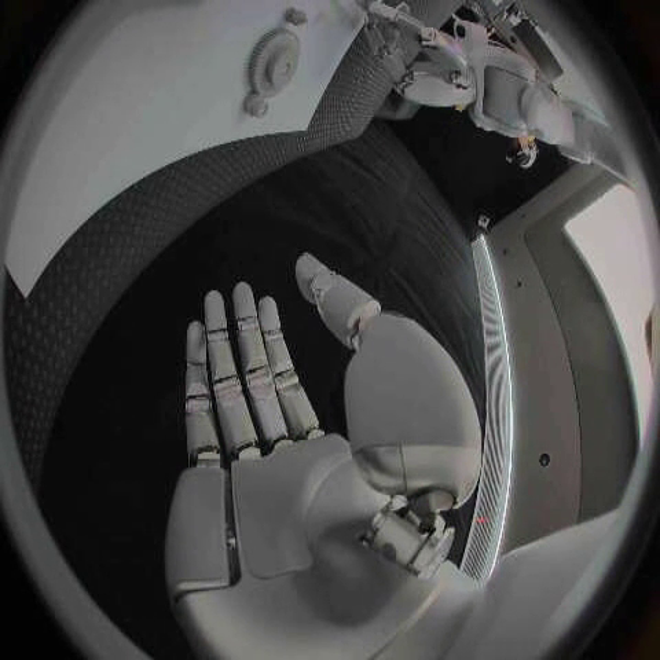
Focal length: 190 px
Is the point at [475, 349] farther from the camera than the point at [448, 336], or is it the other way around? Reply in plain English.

I think the point at [475, 349].

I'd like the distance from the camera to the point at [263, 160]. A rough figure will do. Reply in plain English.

Around 24 cm.

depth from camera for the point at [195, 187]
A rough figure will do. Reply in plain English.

Looks like 16 cm.

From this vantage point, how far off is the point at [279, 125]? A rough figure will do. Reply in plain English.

Approximately 20 cm.

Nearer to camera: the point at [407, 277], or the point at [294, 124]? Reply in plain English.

The point at [294, 124] is the nearer one.

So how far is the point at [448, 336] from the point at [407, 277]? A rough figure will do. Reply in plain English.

Somewhere around 49 cm.

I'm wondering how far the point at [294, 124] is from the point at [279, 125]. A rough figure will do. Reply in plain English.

Roughly 4 cm.

